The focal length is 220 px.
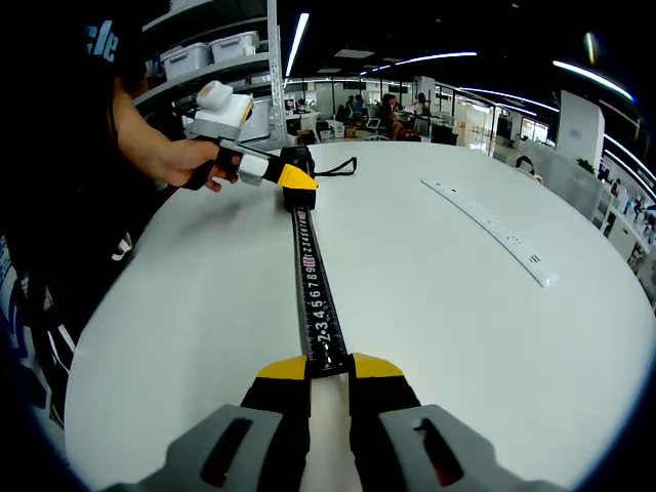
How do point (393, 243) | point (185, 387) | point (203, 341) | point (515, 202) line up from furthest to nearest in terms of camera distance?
point (515, 202), point (393, 243), point (203, 341), point (185, 387)

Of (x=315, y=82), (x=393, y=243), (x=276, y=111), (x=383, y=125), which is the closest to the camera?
(x=393, y=243)

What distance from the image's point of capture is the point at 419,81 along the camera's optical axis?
4.221 metres

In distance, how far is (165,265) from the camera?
8.44 inches

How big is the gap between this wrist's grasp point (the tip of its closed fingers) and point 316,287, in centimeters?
5.4

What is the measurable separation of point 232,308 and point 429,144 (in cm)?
89.3

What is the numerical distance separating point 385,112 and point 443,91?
246.2 centimetres

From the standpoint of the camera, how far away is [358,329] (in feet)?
0.496

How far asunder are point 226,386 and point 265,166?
0.229 metres

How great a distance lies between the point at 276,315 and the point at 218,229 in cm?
17.8

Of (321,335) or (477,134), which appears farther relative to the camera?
(477,134)

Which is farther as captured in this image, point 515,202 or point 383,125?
point 383,125

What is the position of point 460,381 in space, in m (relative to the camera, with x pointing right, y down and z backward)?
(0.087, 0.088, -0.108)

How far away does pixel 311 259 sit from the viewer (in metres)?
0.192

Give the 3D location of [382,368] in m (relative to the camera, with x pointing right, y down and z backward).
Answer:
(0.023, 0.053, -0.086)

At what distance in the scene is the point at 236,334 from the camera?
148mm

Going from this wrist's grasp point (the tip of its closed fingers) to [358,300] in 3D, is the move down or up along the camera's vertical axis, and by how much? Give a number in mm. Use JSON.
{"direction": "up", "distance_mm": 22}

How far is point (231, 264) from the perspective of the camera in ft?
0.696

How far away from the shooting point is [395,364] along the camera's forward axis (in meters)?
0.127

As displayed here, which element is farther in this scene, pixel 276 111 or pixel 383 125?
pixel 383 125

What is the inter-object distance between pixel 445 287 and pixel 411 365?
0.084m

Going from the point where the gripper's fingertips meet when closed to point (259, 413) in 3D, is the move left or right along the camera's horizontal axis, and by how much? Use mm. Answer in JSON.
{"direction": "left", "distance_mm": 28}

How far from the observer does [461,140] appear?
14.532ft

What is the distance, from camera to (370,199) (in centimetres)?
31.6

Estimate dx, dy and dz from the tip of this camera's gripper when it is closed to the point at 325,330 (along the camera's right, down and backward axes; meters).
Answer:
(-0.008, -0.013, -0.003)

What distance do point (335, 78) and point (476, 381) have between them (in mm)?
6769

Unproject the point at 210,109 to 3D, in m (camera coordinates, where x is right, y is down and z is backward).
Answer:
(-0.142, -0.167, -0.182)
